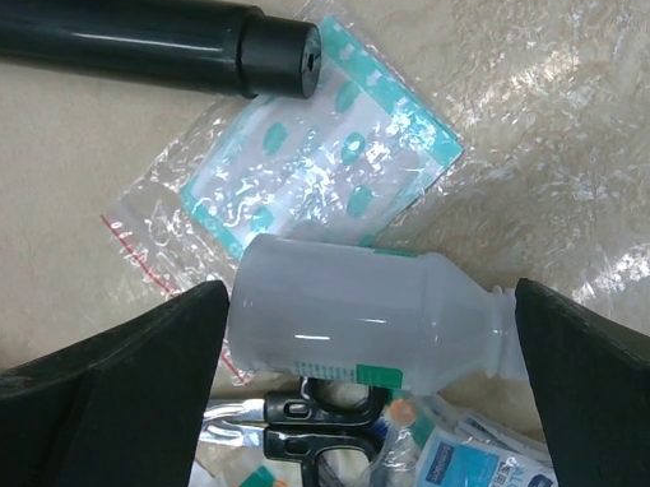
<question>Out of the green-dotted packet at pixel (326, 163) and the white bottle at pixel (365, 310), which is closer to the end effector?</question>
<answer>The white bottle</answer>
